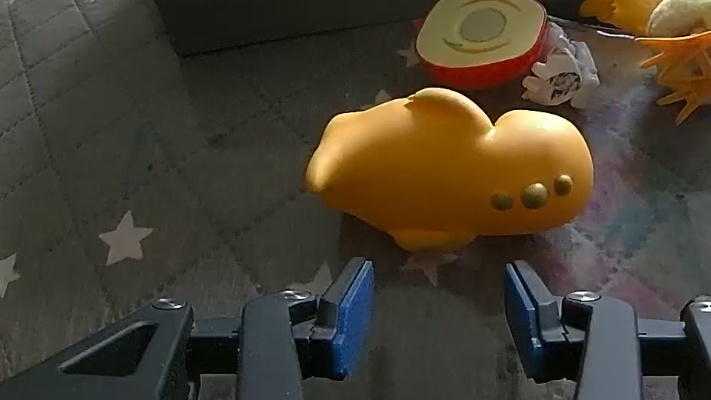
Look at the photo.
Input: Would the right arm have the shorter reach to the quilted star-print table cover located at (x=15, y=85), if arms stood at the photo's left and right edges?
Output: no
Input: With 12 o'clock as straight ahead, which is closer to the direction of the quilted star-print table cover located at (x=15, y=85) for a viewer in front of the camera looking back at it: 3 o'clock or 9 o'clock?
Output: 3 o'clock
